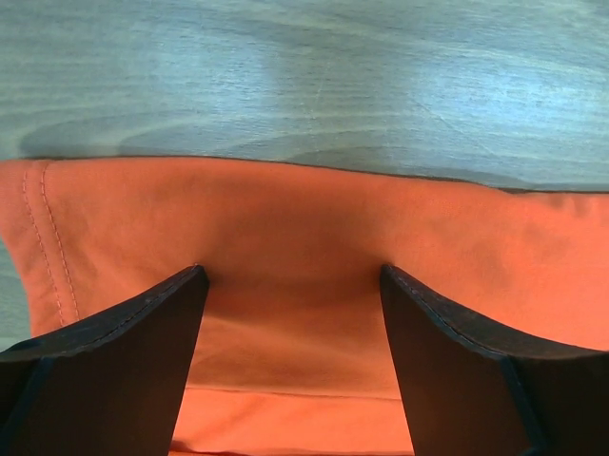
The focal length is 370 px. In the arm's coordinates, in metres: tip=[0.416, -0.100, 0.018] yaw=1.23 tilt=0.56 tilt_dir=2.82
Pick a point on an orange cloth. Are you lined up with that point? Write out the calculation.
Orange cloth: pixel (292, 377)
Spot straight below the gripper: (292, 273)
Offset right in the picture: about -0.001 m
Offset up in the picture: about -0.051 m
Picture right, in the arm's axes = (cos(yaw), sin(yaw)) = (cos(1.23), sin(1.23)) = (0.334, 0.942)
Picture up, in the arm's axes = (-sin(yaw), cos(yaw)) = (-0.942, 0.334)
Move = offset right * picture right + offset up * picture up = -0.001 * (0.334, 0.942) + (-0.051) * (-0.942, 0.334) = (0.048, -0.018) m
New position = tip + move = (0.416, -0.100) + (0.048, -0.018) = (0.464, -0.118) m
Length of the move = sqrt(0.048^2 + (-0.018)^2) = 0.051 m
Lined up (within 0.02 m)? 0.051 >= 0.02, so no
